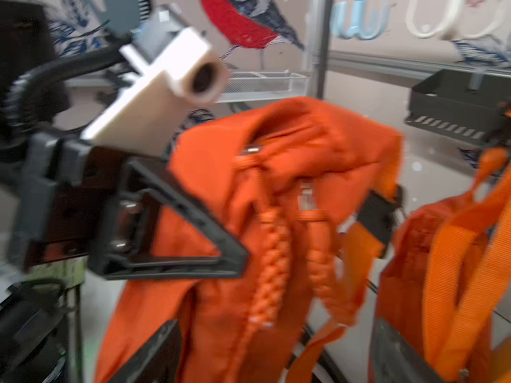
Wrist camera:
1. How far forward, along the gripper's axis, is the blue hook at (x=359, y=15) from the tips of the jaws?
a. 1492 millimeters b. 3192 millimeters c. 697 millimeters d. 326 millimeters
d.
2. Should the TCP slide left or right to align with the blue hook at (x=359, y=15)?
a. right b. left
a.
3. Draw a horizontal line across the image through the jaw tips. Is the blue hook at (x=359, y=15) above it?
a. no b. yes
b.
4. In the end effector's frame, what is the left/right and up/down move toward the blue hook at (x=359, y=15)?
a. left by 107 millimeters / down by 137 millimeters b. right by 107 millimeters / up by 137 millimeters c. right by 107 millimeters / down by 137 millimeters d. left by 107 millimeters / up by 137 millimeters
b.
